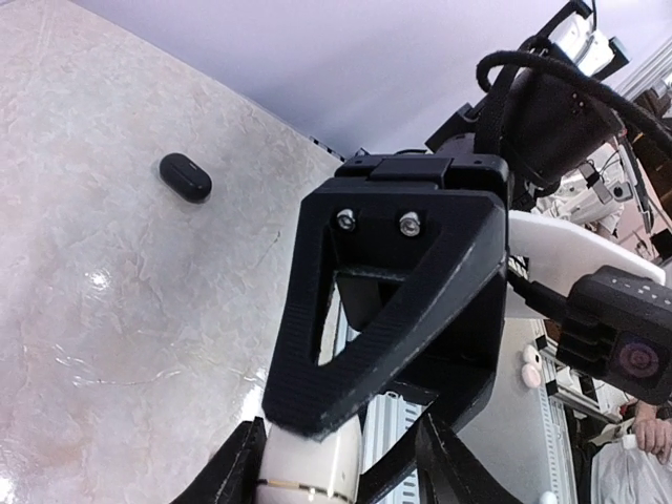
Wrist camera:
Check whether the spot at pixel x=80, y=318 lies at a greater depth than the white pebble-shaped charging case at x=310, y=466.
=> yep
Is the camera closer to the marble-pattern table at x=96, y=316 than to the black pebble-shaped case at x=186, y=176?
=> yep
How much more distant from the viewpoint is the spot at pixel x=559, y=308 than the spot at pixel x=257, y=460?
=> approx. 1 in
